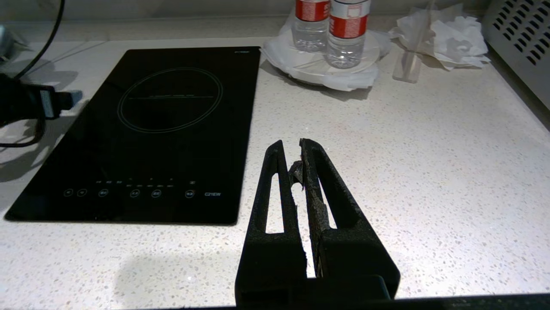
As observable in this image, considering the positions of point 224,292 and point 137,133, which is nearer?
point 224,292

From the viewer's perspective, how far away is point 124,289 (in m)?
0.30

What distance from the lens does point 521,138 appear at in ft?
1.37

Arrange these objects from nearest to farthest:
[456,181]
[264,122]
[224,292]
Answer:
[224,292], [456,181], [264,122]

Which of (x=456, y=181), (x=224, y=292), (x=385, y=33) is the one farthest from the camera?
(x=385, y=33)

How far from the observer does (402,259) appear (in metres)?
0.31

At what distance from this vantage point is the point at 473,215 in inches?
13.42

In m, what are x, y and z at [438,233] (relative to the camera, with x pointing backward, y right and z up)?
(-0.328, 0.194, -0.090)

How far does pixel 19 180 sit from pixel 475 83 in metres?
0.77

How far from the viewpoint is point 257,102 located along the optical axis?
49.6cm

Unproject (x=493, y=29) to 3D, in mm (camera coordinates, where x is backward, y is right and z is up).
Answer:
(-528, 421, 248)

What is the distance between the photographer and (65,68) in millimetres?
600

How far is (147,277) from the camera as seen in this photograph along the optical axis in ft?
1.01

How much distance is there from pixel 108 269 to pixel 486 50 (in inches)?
28.68

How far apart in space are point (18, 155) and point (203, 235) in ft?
1.16

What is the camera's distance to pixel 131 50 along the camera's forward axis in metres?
0.63

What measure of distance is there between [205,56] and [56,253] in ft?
1.43

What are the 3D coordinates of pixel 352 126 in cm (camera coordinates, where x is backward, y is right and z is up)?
(-44.7, 12.2, 5.0)

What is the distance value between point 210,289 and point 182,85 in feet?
1.25

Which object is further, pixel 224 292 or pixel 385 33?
pixel 385 33

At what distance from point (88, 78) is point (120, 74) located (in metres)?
0.07

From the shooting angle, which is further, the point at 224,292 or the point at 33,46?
the point at 33,46

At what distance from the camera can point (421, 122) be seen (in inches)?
17.53
